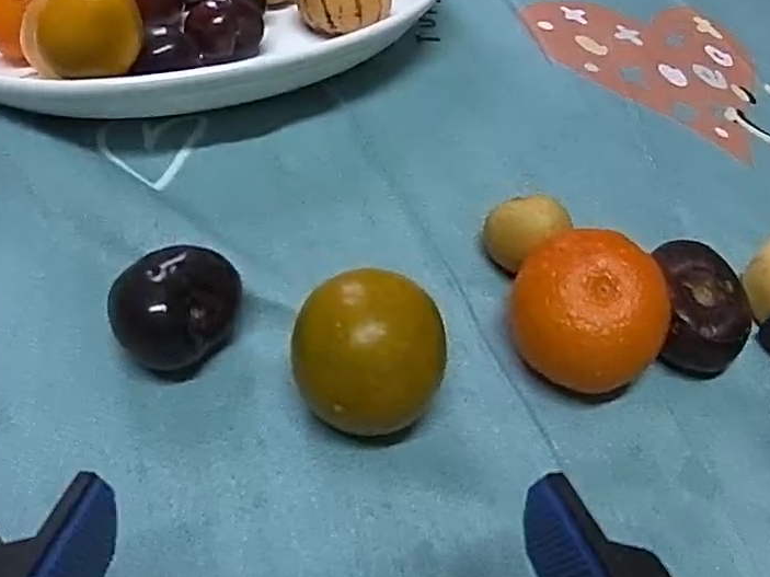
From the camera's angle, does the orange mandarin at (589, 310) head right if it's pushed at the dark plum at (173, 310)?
no

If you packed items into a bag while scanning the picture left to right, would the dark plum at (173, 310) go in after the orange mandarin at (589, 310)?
no

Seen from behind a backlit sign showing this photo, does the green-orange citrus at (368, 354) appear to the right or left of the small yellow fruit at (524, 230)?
right

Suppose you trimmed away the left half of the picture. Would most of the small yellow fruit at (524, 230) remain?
yes

